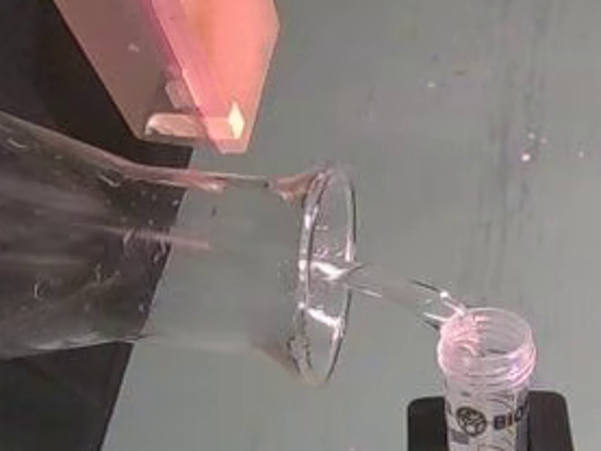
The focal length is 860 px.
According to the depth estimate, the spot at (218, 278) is one hundred fifty-seven millimetres from the camera.
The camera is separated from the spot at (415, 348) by seven hundred eighty-eight millimetres.
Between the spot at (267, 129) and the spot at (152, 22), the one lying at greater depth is the spot at (267, 129).
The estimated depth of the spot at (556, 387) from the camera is seven hundred forty-nine millimetres.
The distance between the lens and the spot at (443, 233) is eight hundred twenty-seven millimetres.
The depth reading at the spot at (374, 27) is nine hundred thirty-eight millimetres.
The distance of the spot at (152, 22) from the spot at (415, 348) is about five hundred thirteen millimetres.
